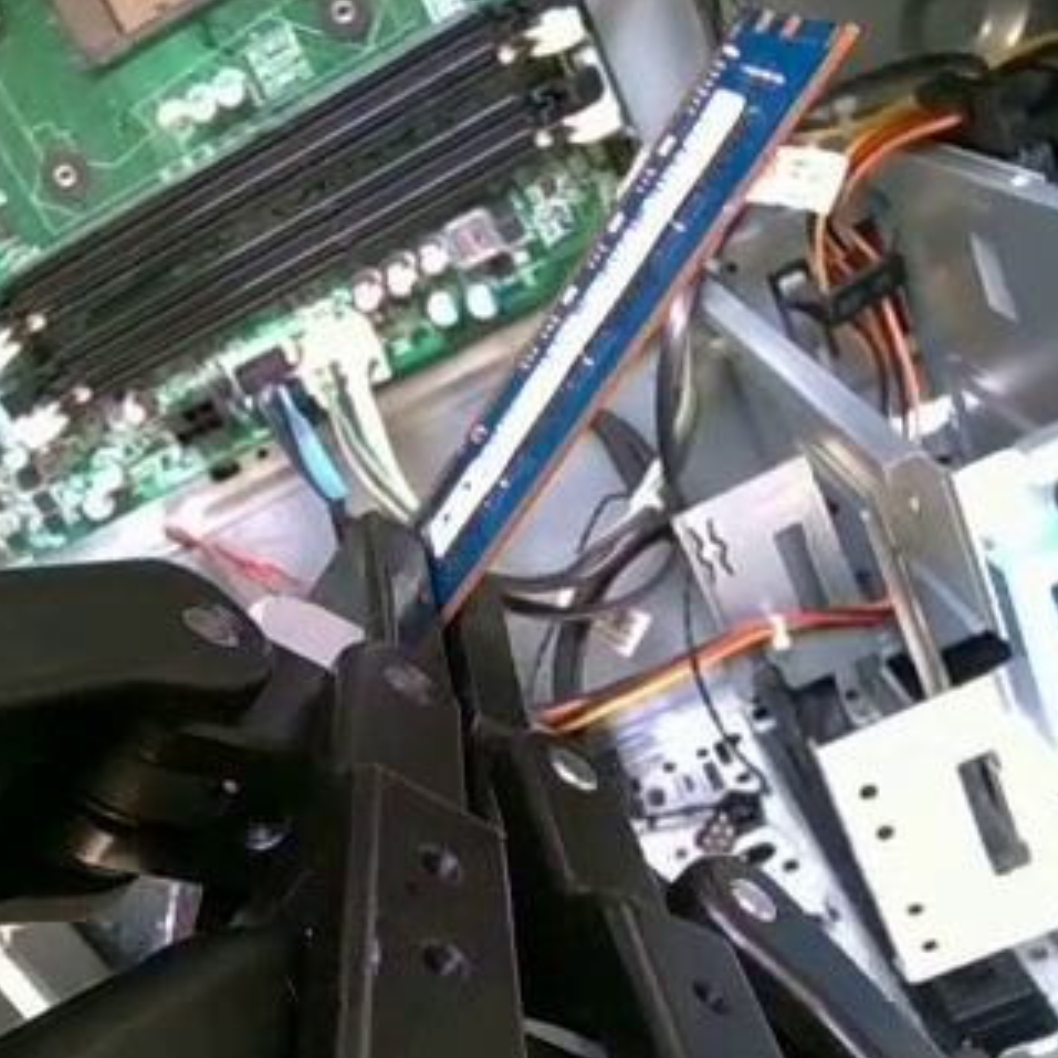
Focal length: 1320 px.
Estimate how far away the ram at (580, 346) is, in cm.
14.0
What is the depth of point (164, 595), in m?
0.11
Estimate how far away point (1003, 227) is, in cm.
25.8
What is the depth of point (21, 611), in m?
0.10
